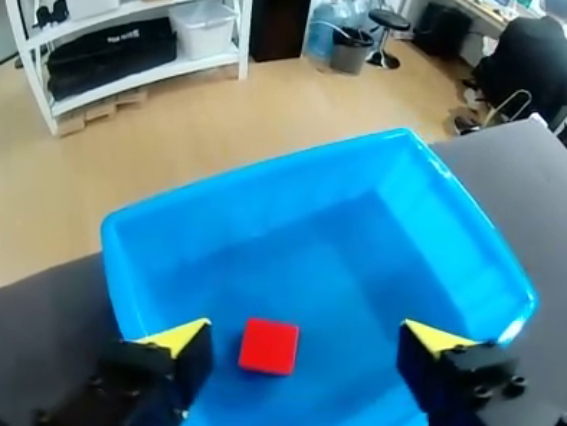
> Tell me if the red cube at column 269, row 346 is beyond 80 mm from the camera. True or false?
true
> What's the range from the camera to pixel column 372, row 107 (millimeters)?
Around 1577 mm.
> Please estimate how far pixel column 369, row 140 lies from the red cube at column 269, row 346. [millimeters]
About 148 mm, straight-line.
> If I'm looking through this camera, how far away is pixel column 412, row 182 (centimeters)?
It's about 22.4 cm away.
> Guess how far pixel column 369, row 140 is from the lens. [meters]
0.200 m or so.
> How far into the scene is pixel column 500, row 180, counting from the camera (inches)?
It's roughly 12.2 in from the lens.
